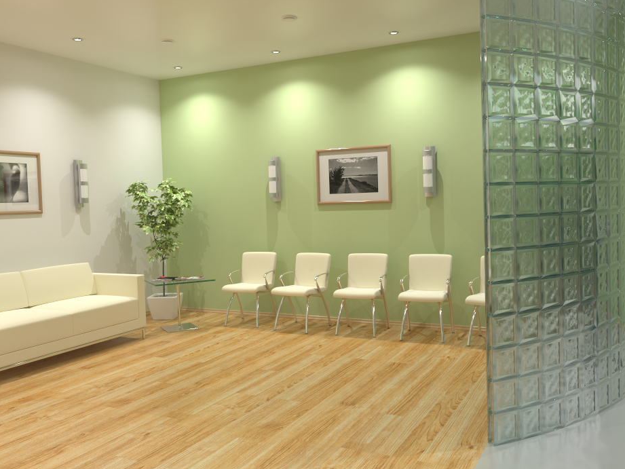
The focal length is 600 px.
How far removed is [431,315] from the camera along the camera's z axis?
23.2 ft

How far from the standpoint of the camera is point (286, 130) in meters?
7.81

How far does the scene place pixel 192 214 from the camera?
338 inches

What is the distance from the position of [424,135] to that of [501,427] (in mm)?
4019

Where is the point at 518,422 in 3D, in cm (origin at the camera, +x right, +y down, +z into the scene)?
(128, 117, 376)

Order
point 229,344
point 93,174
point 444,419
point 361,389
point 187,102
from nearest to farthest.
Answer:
point 444,419 → point 361,389 → point 229,344 → point 93,174 → point 187,102

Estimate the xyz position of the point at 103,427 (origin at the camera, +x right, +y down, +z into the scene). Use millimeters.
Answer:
(-1457, 1343, 4218)

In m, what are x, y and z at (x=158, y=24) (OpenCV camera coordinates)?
(-1.55, -2.11, 6.03)

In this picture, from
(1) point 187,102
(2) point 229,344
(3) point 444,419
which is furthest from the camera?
(1) point 187,102

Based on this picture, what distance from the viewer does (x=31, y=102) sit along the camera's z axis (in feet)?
22.4

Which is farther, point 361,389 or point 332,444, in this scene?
point 361,389

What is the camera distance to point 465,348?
608 centimetres

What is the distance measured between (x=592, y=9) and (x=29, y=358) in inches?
215

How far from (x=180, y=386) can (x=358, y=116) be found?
12.8 ft

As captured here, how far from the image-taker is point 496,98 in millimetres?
3608

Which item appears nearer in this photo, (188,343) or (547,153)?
(547,153)

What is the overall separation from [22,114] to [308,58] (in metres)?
3.43

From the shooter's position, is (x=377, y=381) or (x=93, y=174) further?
(x=93, y=174)

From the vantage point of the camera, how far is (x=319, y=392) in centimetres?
483

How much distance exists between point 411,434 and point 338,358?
1.96 meters

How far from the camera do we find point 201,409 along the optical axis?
4.51m

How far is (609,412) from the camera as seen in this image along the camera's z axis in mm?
4204

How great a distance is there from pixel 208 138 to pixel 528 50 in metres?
5.45
